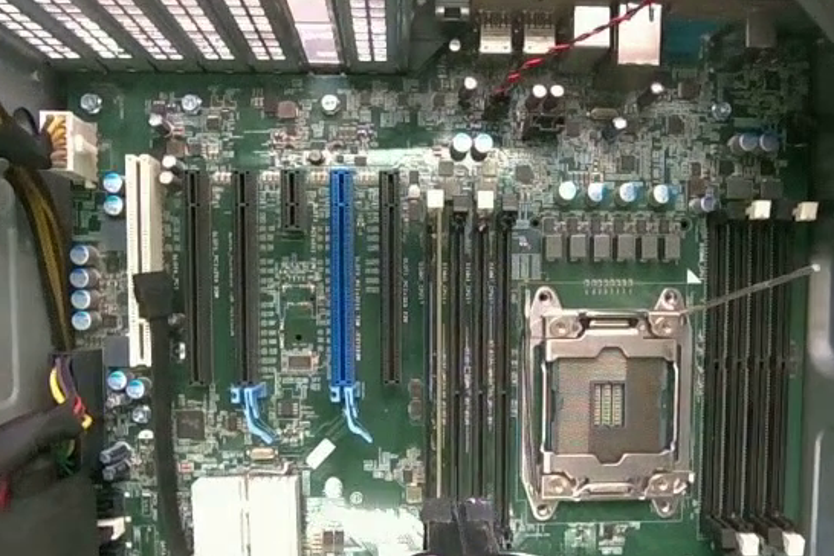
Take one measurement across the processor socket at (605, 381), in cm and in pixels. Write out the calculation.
Actual span ≈ 8.3 cm
Edge pixels: (605, 310), (607, 499)
Span in the image = √((607 - 605)² + (499 - 310)²) = 189 px
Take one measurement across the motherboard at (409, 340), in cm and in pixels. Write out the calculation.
Actual span ≈ 30.7 cm
Edge pixels: (104, 352), (804, 326)
Span in the image = √((804 - 104)² + (352 - 326)²) = 700 px
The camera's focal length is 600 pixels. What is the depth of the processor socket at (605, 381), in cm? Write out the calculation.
Depth = focal length × actual span / span in the image = 600 × 8.3 / 189 = 26.3 cm
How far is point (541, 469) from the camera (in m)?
0.262
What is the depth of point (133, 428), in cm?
25.9
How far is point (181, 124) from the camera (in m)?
0.253
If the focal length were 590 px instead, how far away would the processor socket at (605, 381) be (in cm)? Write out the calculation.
Depth = focal length × actual span / span in the image = 590 × 8.3 / 189 = 25.9 cm
